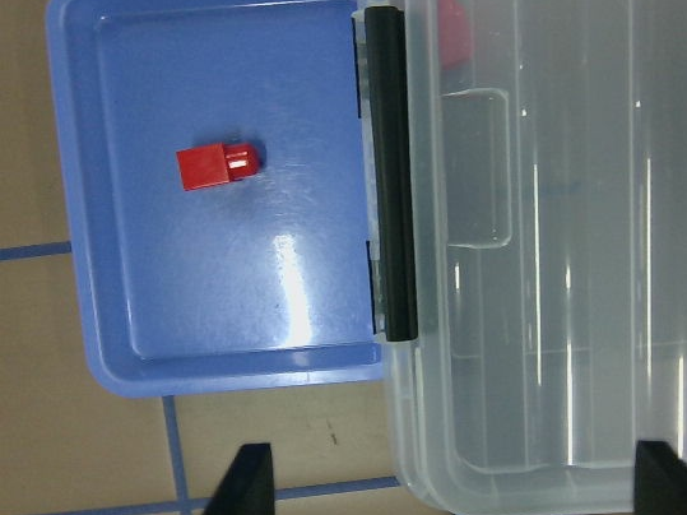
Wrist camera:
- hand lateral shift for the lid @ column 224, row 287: Left: 16.8cm.
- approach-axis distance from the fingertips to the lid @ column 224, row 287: 33.2cm.
